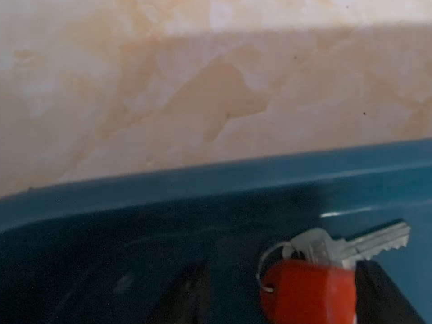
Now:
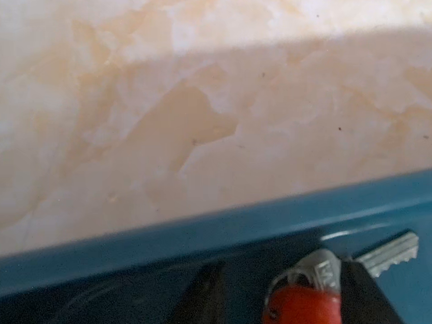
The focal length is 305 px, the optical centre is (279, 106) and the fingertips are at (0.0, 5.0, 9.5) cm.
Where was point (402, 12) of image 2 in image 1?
[425, 10]
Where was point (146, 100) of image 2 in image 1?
[183, 73]
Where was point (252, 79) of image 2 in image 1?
[284, 61]
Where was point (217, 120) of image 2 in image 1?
[250, 97]
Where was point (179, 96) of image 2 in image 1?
[215, 71]
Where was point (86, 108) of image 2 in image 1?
[127, 76]
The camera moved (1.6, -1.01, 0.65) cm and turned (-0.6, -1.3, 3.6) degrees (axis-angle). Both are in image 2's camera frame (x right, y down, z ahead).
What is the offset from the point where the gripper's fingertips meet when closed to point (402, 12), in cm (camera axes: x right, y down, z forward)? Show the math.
Same point in image 1: (425, 10)
Lens distortion: small
With the camera's turn undone = (425, 10) rotated by (0.6, 1.3, -3.6) degrees = (428, -4)
Parallax in x = 428 - 402 = 26 px
Pixels from centre = 428 - 279 = 149 px
Depth = (focal length * move right - pixels from centre * move ahead) / parallax = (305 * 1.6 - 149 * 0.65) / 26 = (488 - 96.85) / 26 = 391.15 / 26 = 15.0 cm
Right of the camera ~ 6.0 cm
Down from the camera ~ -4.3 cm
From the fingertips = (right, down, depth) - fingertips = (6.0, -4.3, 15.0) - (0.0, 5.0, 9.5) = (6.0, -9.3, 5.5) cm
If I closed now, would that point be between the fingertips? no
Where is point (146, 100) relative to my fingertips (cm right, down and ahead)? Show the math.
Same point in image 1: (183, 73)
Lens distortion: small
With the camera's turn undone = (183, 73) rotated by (0.6, 1.3, -3.6) degrees = (188, 76)
Parallax in x = 188 - 146 = 42 px
Pixels from centre = 188 - 279 = -91 px
Depth = (focal length * move right - pixels from centre * move ahead) / parallax = (305 * 1.6 - (-91) * 0.65) / 42 = (488 - (-59.15)) / 42 = 547.15 / 42 = 13.0 cm
Right of the camera = (x - centre x) * depth / focal length = (146 - 279) * 13.0 / 305 = -5.7 cm
Down from the camera = (y - centre y) * depth / focal length = (100 - 106) * 13.0 / 305 = -0.3 cm
From the fingertips = (right, down, depth) - fingertips = (-5.7, -0.3, 13.0) - (0.0, 5.0, 9.5) = (-5.7, -5.3, 3.5) cm
If I closed now, would that point be between the fingertips? no
